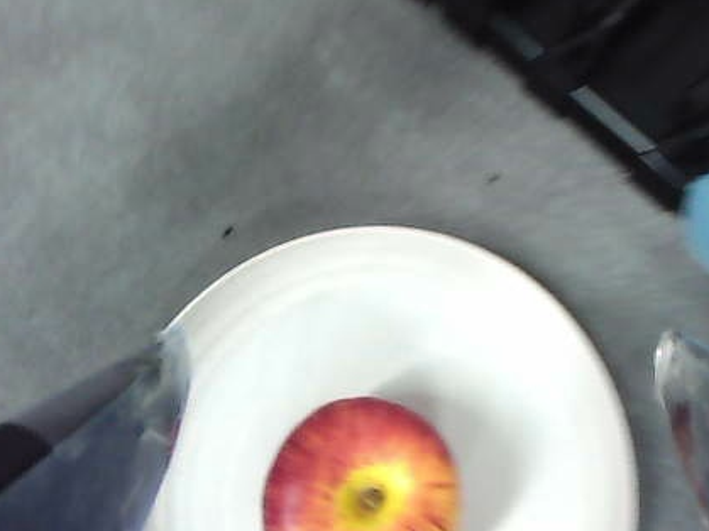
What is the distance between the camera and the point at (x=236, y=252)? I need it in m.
0.345

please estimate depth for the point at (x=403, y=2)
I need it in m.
0.366

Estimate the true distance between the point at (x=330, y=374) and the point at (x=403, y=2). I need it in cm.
18.3

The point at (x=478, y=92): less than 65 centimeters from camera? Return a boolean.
True

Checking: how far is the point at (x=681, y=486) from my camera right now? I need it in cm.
30.7

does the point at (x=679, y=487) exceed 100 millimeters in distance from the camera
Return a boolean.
True

